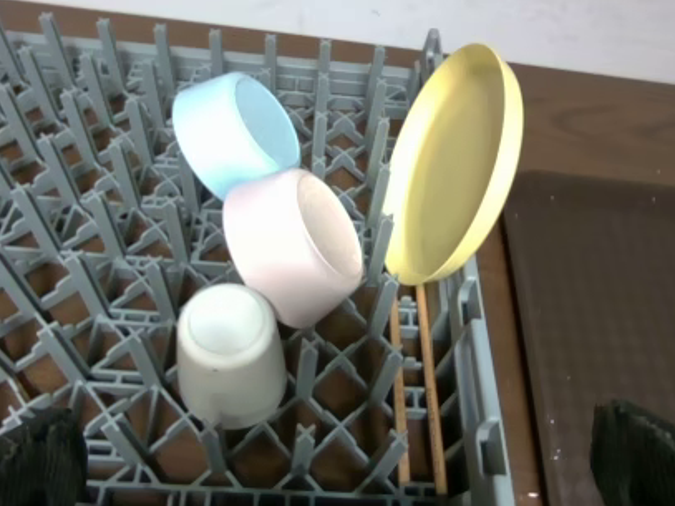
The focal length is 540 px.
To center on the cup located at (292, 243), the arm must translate left.
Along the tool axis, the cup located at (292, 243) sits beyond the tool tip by 24 cm.
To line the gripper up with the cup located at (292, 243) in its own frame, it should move 3 cm left and 8 cm down.
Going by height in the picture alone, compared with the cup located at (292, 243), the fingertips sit lower.
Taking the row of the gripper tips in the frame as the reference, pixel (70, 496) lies below it.
